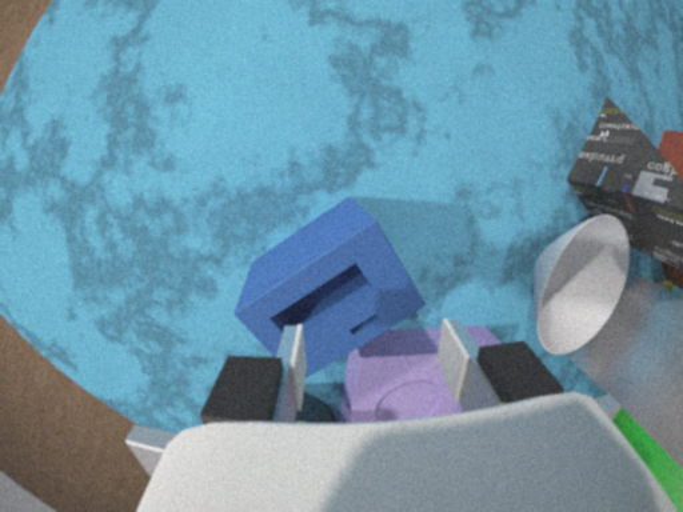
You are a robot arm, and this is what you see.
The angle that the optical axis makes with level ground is 69°.
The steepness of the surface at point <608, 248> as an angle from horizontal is 54°.
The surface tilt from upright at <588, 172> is 0°.
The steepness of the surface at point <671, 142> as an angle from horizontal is 90°.
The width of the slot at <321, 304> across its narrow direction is 14 millimeters.
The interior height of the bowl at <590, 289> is 43 millimeters.
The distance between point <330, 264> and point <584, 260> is 226 millimeters.
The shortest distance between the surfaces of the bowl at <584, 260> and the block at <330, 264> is 92 millimeters.
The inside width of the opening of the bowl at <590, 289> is 108 millimeters.
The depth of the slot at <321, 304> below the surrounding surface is 19 millimeters.
